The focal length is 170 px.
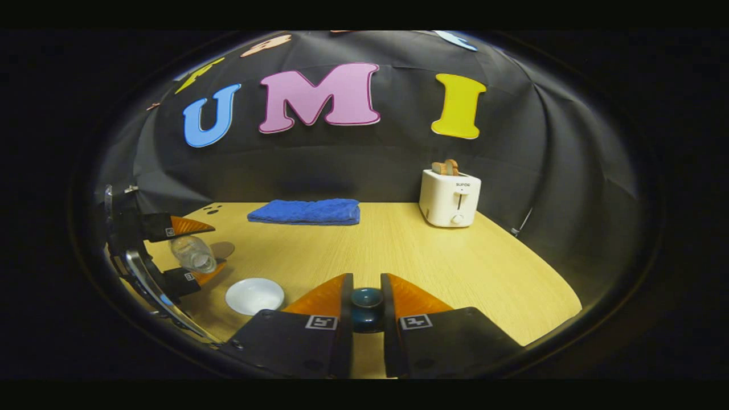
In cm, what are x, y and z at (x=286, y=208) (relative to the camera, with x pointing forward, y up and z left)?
(51.8, 3.9, 25.3)

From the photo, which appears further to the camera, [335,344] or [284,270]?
[284,270]

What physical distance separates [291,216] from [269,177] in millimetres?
227

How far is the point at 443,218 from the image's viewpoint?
1.329 ft

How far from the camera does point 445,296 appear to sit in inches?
7.99

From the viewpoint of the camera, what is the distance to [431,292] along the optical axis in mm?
216

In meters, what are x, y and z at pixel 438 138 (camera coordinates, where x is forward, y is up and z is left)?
(0.443, 0.283, -0.229)

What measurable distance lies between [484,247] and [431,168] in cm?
33.6

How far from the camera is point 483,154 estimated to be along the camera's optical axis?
0.454m

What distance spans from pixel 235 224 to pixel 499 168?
0.966 metres

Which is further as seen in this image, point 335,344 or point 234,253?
point 234,253

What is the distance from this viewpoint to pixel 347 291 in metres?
0.108

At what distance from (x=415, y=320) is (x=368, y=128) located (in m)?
0.510

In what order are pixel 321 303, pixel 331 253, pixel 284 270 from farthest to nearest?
pixel 331 253 > pixel 284 270 > pixel 321 303

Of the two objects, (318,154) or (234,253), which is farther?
(318,154)

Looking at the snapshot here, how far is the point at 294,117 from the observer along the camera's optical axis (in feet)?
1.282

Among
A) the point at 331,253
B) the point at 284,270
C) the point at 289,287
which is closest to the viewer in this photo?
the point at 289,287

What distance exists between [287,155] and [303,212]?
0.226 metres

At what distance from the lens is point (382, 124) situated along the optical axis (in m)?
0.423

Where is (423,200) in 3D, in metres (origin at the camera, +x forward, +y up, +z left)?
(0.496, 0.061, -0.175)

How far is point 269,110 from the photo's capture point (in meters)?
0.356

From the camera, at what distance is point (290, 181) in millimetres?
551

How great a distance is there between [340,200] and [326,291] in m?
0.475
